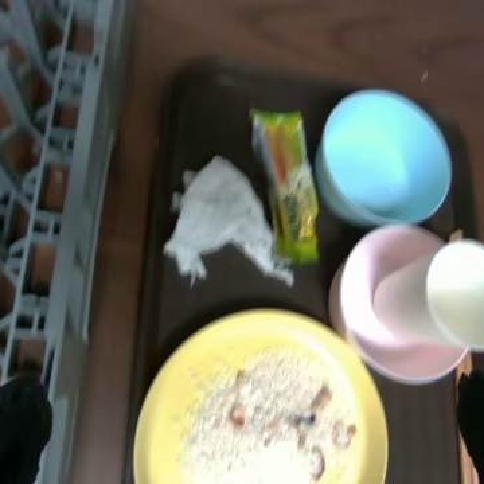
(1) How far forward is the textured dark brown tray located at 219,88, measured from the fingertips along where the gripper points?
Solution: 33.7 centimeters
(2) side-to-side offset of the yellow-green wrapper located at 278,127 from fingertips
Solution: 2.7 centimeters to the right
(3) Should the gripper go up or down in the onboard camera view so it's aimed squarely at the textured dark brown tray located at 219,88?
Solution: Up
(4) The gripper must shift which way to line up with the light blue bowl located at 383,155, left or right?
Solution: Right
(5) How far are you from the big yellow plate located at 252,331? Measure from the fingertips.
Solution: 24.2 centimeters
(6) Does the TCP fall short of the white tissue located at 222,219 after 10 centimeters along its heading?
Solution: Yes
